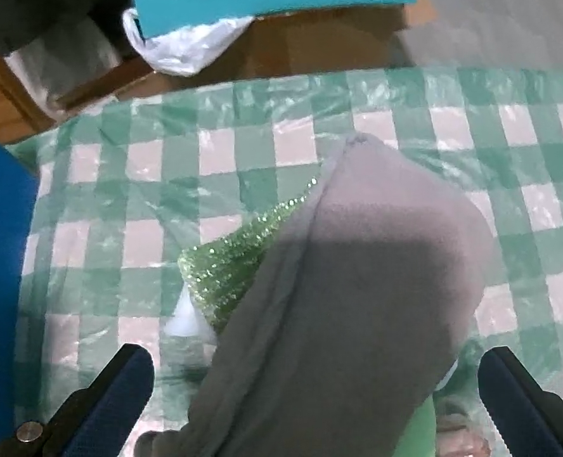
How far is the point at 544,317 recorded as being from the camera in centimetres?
21.6

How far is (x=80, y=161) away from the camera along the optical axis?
28.6 cm

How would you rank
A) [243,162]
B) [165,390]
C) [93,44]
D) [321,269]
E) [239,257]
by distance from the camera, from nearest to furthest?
[321,269] < [239,257] < [165,390] < [243,162] < [93,44]

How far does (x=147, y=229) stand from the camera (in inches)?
10.54

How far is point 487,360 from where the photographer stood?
0.093m

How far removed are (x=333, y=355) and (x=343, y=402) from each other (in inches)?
0.78

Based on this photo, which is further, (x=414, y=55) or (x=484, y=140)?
(x=414, y=55)

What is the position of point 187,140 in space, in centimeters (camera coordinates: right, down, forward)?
(-7.2, -6.7, 28.9)

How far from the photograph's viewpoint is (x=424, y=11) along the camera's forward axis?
51.4cm

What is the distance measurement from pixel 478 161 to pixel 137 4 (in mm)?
415

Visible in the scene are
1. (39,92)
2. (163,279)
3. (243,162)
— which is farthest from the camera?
(39,92)

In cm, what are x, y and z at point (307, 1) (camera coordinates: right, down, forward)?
(2.5, -27.3, 41.4)

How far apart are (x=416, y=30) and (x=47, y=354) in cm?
96.1

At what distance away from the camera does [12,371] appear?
23.3 centimetres

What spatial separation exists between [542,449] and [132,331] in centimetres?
23.8

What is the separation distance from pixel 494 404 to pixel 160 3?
49.2cm

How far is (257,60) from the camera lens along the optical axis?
1.668 ft

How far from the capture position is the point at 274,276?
17.0cm

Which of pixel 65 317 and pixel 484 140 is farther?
pixel 484 140

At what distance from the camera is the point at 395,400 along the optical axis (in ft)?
0.467

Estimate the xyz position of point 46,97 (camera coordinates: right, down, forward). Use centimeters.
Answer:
(-48.3, -26.6, 66.3)

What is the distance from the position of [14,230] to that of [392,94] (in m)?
0.316

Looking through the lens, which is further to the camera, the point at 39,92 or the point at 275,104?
the point at 39,92
